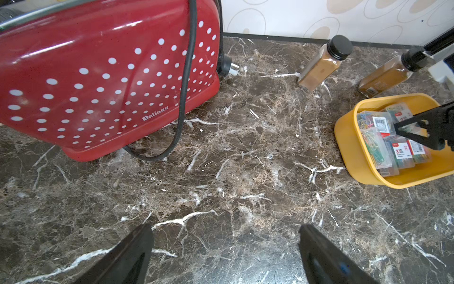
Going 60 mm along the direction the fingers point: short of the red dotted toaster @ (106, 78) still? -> Yes
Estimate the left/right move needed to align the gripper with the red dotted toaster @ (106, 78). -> For the red dotted toaster @ (106, 78): 114 mm left.
